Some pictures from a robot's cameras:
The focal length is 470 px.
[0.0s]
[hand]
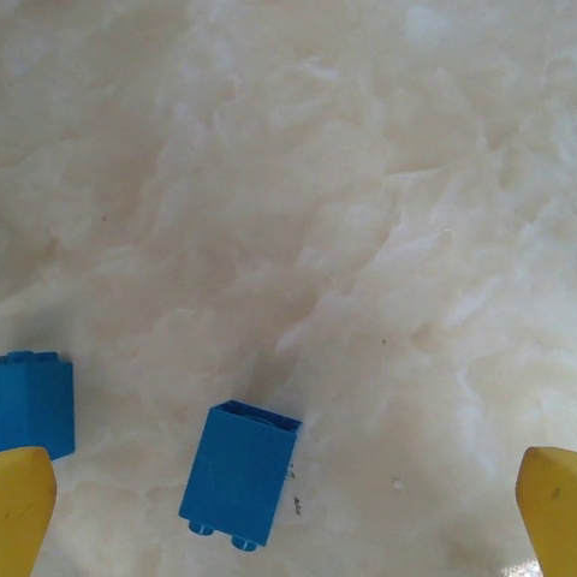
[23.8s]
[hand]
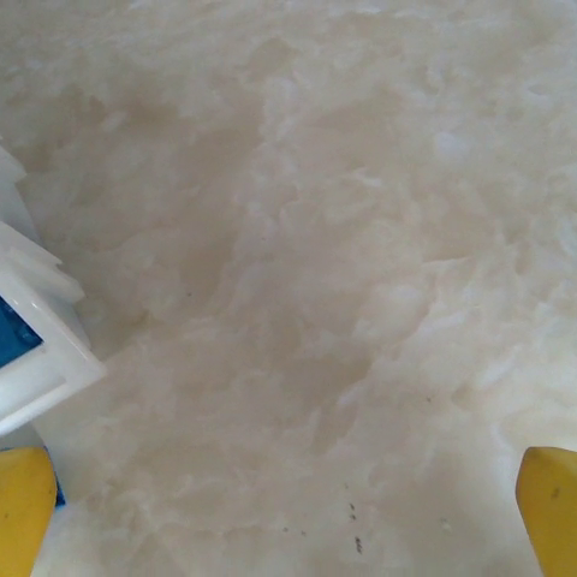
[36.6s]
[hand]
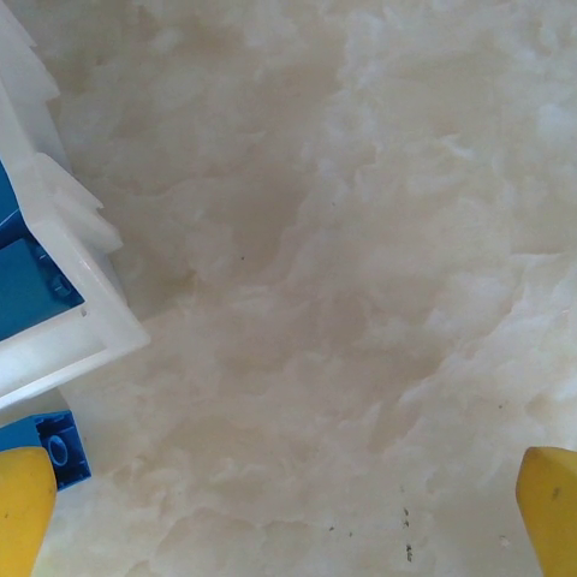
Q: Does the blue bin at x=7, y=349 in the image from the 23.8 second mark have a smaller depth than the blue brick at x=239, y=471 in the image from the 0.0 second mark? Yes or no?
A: no
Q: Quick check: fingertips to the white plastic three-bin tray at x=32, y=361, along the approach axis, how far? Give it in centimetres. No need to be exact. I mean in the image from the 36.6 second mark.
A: 8
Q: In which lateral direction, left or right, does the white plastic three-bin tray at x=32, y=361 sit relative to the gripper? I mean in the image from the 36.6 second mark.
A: left
